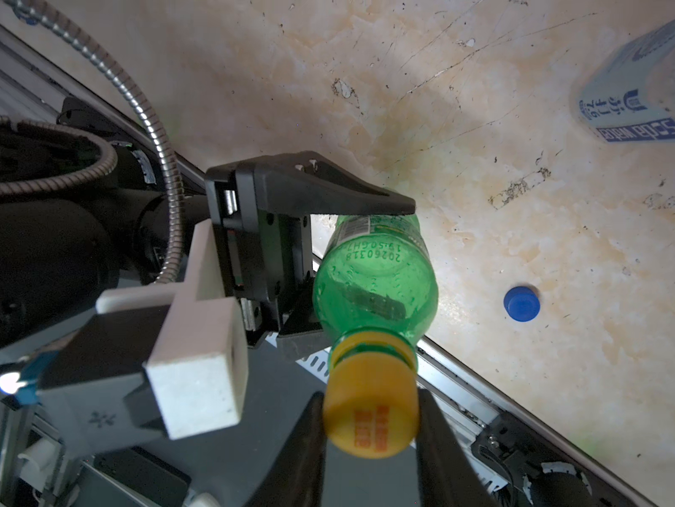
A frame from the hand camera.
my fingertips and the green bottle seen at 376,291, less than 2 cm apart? No
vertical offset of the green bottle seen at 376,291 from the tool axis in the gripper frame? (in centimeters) For the arm to point straight at the green bottle seen at 376,291, its up/down shift in the gripper frame is 2 cm up.
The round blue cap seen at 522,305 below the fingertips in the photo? No.
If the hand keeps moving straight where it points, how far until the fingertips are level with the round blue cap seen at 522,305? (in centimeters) Around 17 cm forward.
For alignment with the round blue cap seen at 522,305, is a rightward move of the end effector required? Yes
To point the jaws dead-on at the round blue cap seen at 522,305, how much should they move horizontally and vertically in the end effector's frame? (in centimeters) The gripper should go 15 cm right and 9 cm down.
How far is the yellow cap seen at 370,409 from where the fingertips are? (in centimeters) My estimate: 2 cm.
